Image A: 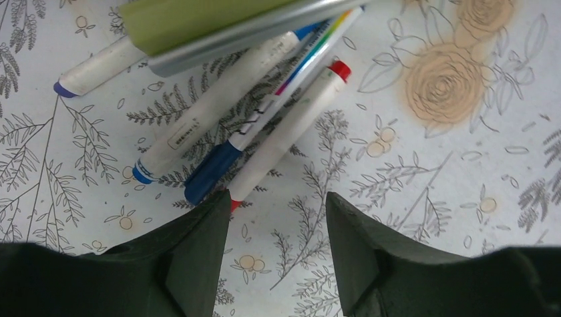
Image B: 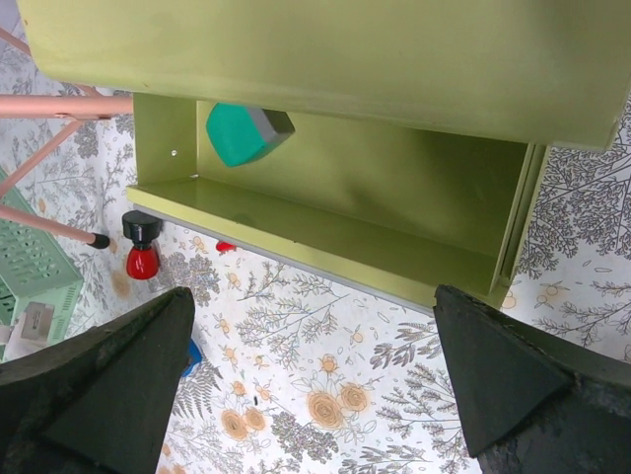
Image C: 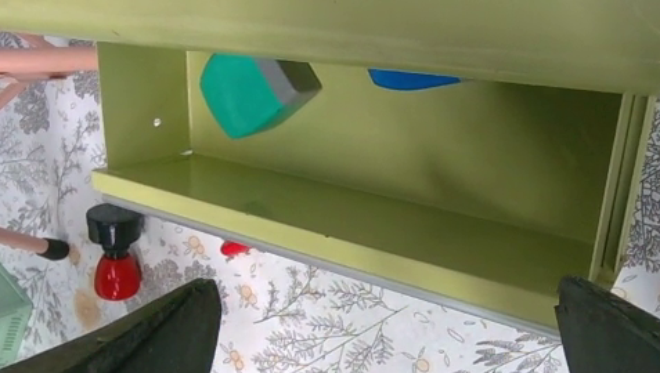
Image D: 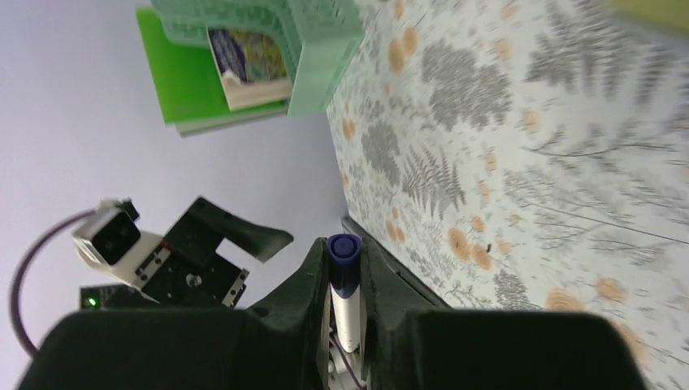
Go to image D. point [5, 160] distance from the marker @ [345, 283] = 88 centimetres
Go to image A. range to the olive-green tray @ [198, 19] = 8 centimetres
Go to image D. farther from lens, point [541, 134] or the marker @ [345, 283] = point [541, 134]
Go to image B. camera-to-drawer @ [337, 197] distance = 27 centimetres
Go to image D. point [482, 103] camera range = 31 centimetres
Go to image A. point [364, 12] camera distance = 14 centimetres
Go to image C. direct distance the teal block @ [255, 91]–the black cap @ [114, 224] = 25 centimetres
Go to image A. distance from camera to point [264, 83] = 15 centimetres
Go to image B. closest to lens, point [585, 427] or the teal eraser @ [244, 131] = point [585, 427]
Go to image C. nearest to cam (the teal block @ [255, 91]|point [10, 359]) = the teal block @ [255, 91]
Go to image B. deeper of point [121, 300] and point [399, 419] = point [121, 300]
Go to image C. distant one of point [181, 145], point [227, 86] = point [181, 145]
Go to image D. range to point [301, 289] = 9 centimetres
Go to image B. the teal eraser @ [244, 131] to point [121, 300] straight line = 41 centimetres
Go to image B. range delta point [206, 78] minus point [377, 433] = -22 centimetres
